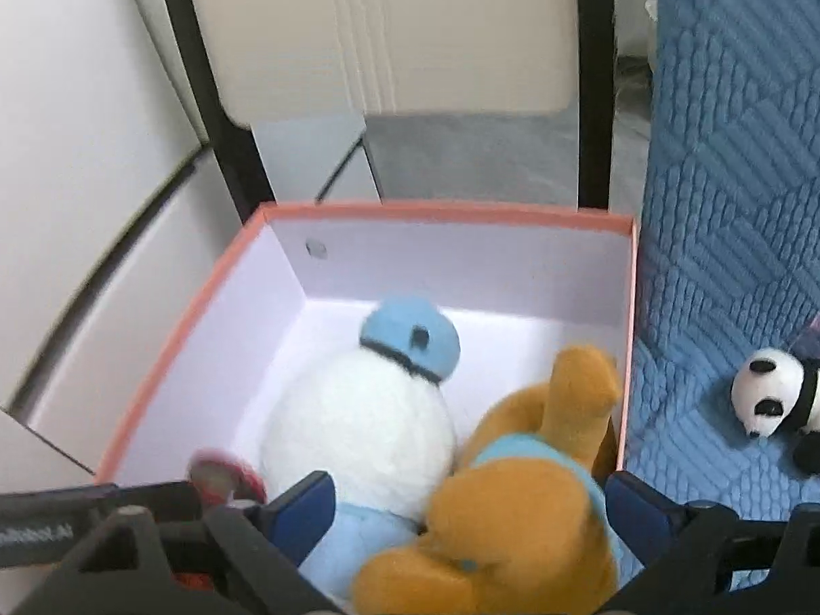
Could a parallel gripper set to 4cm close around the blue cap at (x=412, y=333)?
No

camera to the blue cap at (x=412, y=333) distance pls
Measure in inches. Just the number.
12.2

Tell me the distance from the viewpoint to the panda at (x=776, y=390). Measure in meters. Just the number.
0.305

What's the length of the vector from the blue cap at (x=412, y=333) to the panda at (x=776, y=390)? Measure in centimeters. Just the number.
25.3

